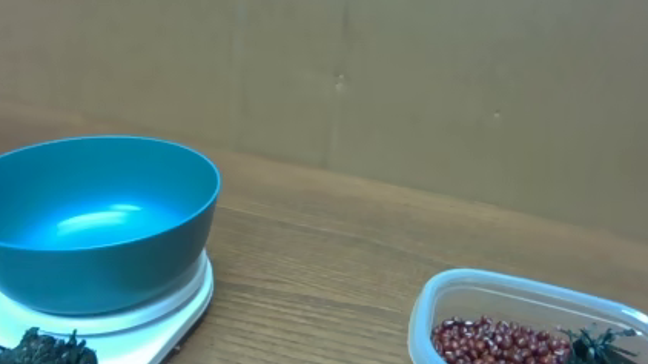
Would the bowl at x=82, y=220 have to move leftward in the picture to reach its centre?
no
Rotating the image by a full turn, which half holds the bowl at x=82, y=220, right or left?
left
